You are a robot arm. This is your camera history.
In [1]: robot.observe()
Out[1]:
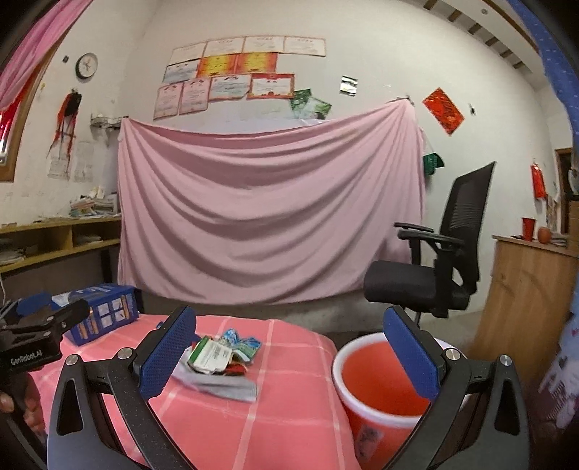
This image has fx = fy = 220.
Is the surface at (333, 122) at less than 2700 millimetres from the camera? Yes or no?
Yes.

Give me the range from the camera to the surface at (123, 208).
1012 millimetres.

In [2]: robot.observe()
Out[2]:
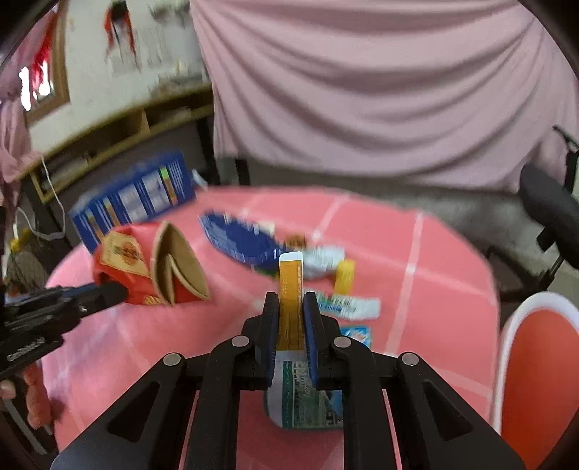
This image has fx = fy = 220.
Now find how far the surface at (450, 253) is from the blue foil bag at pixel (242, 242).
221 millimetres.

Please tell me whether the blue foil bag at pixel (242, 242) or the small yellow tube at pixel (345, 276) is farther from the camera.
The blue foil bag.

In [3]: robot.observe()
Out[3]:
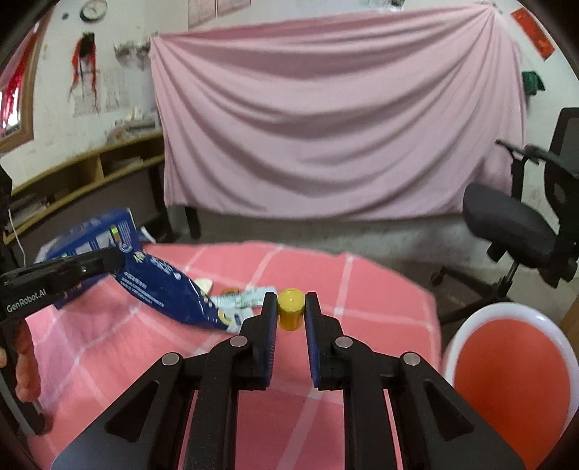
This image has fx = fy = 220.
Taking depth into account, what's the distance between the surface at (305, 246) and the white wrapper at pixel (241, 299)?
987 millimetres.

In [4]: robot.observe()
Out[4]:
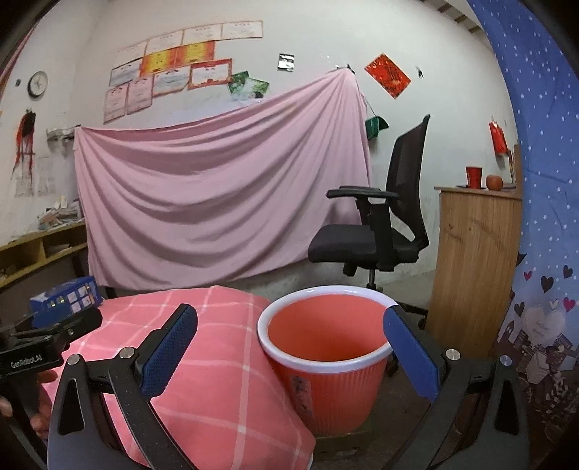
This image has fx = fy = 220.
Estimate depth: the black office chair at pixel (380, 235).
649 millimetres.

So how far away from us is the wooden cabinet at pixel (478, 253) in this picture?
504 millimetres.

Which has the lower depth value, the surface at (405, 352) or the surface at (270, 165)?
The surface at (405, 352).

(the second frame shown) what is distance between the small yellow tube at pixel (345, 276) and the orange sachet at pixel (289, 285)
60 millimetres.

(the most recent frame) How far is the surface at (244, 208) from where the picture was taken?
1186 millimetres.

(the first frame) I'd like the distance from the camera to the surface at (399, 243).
1155 millimetres.

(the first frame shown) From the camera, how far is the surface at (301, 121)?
1136 millimetres.

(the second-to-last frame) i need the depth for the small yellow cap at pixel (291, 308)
110 millimetres.

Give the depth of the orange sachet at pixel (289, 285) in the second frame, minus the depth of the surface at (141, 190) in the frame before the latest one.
-1049 millimetres.

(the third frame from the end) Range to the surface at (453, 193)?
787 millimetres.

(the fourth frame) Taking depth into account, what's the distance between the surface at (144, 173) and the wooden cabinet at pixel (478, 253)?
1575 millimetres.

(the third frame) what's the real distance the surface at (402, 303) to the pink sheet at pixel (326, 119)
796 millimetres.

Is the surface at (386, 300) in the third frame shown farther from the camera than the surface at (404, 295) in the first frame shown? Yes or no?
No.

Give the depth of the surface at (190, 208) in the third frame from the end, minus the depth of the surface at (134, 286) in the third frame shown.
144 millimetres.

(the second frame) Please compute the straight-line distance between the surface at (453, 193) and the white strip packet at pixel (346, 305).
987 millimetres.

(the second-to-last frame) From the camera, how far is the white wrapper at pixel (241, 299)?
229 millimetres.

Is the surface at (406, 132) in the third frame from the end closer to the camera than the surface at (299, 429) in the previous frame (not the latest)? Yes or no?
No.

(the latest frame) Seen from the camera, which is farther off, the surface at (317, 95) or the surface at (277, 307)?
The surface at (317, 95).

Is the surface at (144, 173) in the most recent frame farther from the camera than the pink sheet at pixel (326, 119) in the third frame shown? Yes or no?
Yes.

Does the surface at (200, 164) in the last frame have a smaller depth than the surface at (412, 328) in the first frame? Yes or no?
No.

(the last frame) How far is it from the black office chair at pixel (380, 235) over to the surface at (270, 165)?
742 millimetres.

